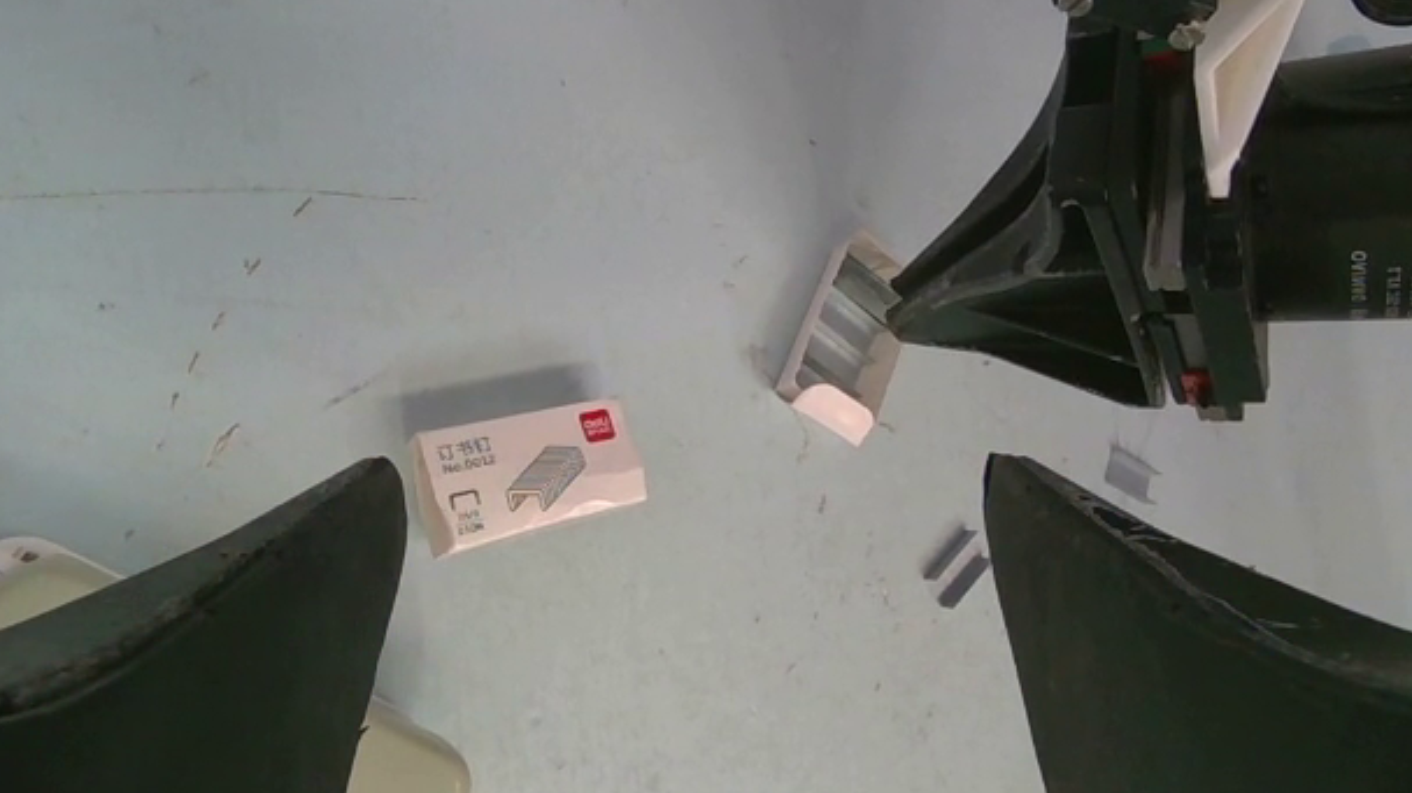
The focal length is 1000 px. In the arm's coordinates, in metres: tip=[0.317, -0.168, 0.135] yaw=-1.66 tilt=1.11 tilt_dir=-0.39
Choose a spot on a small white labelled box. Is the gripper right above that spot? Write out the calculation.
Small white labelled box: at (522, 473)
Where the gripper would land: (467, 491)
Offset right in the image ~ 0.014 m
Offset up in the image ~ 0.004 m
Image right, in the arm's axes = (cos(yaw), sin(yaw)) = (cos(-1.66), sin(-1.66)) = (-0.089, -0.996)
Image up, in the arm's axes = (-sin(yaw), cos(yaw)) = (0.996, -0.089)
Move = offset right * image right + offset up * image up = 0.014 * (-0.089, -0.996) + 0.004 * (0.996, -0.089) = (0.003, -0.014) m
Target = tip + move = (0.317, -0.168) + (0.003, -0.014) = (0.320, -0.182) m
Length of the move = sqrt(0.003**2 + (-0.014)**2) = 0.014 m
Lined up (within 0.02 m)? 0.014 < 0.02, so yes
